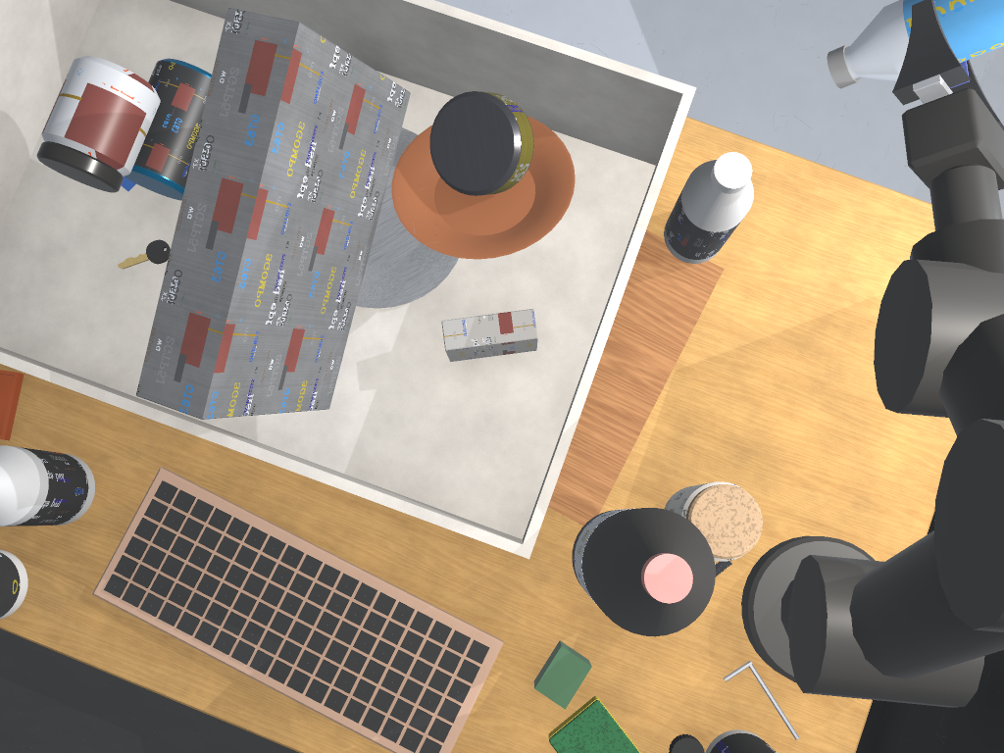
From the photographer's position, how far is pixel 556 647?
90.6cm

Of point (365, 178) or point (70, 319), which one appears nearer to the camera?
point (365, 178)

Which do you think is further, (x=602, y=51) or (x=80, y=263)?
(x=602, y=51)

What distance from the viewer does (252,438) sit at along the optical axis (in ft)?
3.100

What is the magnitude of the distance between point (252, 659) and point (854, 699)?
0.546m

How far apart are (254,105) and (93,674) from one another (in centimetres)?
70.7

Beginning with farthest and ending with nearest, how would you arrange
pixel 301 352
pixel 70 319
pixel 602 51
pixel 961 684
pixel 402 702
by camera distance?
pixel 602 51 → pixel 70 319 → pixel 402 702 → pixel 301 352 → pixel 961 684

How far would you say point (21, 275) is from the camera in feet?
3.187

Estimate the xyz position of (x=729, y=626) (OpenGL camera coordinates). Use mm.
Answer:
(209, -228, -915)

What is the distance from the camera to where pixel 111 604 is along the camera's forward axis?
91.7 centimetres

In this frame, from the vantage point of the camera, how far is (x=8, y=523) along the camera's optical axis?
0.830 metres

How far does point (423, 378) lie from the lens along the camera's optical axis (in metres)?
0.950

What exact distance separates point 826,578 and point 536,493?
29.7 cm

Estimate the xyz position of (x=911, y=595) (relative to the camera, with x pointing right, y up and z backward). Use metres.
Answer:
(0.245, -0.131, -0.598)

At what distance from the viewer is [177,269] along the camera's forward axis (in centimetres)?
71.8

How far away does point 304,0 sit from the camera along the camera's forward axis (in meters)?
0.894

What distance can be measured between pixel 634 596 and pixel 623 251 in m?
0.410
